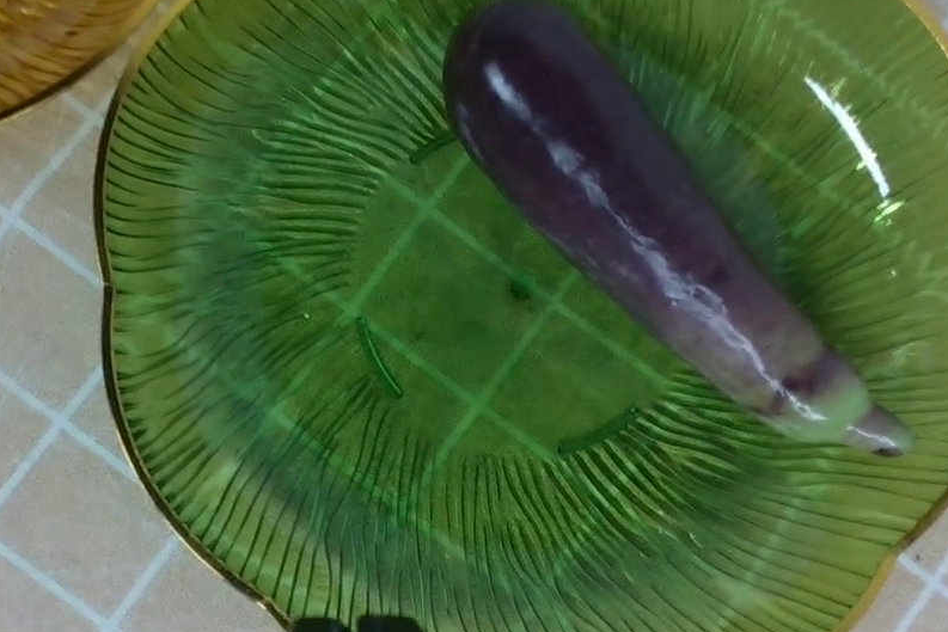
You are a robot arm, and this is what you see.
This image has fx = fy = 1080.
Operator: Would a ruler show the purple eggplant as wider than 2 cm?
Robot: yes
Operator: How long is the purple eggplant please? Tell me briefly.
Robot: Roughly 14.5 cm.
